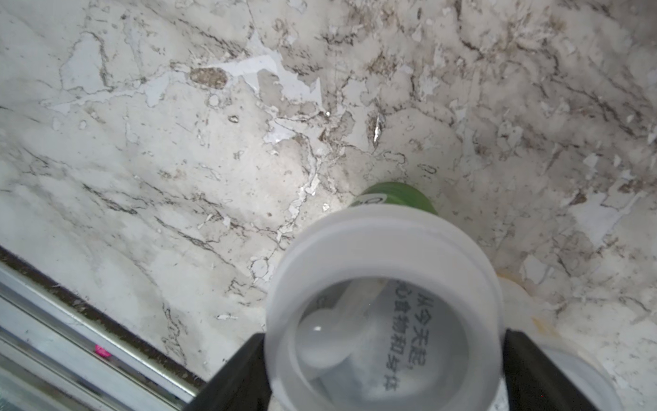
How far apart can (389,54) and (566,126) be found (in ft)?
0.273

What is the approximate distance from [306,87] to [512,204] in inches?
4.29

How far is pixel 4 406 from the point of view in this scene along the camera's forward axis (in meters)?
0.255

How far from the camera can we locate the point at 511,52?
4.60 inches

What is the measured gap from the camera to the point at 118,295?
8.40 inches

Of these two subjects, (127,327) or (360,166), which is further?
(127,327)

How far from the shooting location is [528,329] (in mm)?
109

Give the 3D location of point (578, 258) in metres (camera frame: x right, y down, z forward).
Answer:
(0.122, 0.024, 0.140)

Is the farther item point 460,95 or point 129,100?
point 129,100

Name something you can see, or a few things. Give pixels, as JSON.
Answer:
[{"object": "yogurt jar", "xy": [382, 284]}]

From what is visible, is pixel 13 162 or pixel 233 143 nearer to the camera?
pixel 233 143

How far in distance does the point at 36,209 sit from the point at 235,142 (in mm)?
125

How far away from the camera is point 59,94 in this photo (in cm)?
17.4

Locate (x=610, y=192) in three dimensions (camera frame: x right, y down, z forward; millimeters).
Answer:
(129, -5, 126)

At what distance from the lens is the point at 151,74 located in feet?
0.521

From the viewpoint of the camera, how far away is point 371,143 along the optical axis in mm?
145

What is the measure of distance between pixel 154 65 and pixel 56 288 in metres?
0.146

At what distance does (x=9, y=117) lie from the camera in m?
0.186
